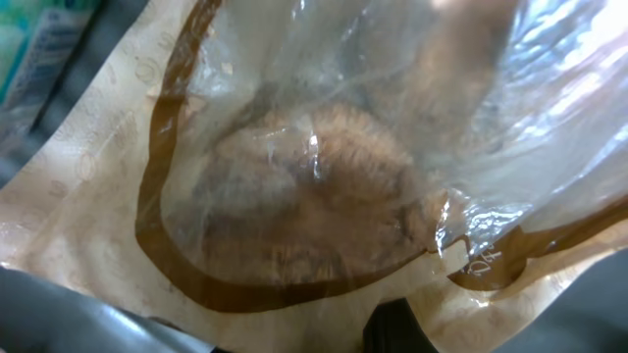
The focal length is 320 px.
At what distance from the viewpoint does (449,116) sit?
0.09m

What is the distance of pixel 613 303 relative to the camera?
0.10 metres

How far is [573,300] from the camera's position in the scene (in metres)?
0.10

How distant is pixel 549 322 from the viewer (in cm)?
10.4

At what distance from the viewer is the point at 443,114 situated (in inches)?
3.47

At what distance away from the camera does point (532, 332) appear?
0.11 metres
